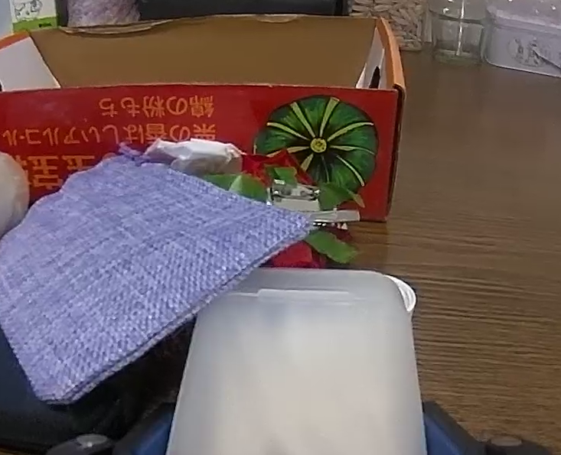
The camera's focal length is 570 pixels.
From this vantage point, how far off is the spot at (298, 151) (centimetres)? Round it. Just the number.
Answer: 27
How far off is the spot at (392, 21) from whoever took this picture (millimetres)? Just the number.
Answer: 661
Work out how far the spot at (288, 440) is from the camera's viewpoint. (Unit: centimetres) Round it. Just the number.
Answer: 11
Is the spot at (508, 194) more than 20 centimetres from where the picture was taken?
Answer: Yes.
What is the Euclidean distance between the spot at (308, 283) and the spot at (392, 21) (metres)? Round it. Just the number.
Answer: 0.59
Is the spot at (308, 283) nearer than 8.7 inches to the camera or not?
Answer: Yes.
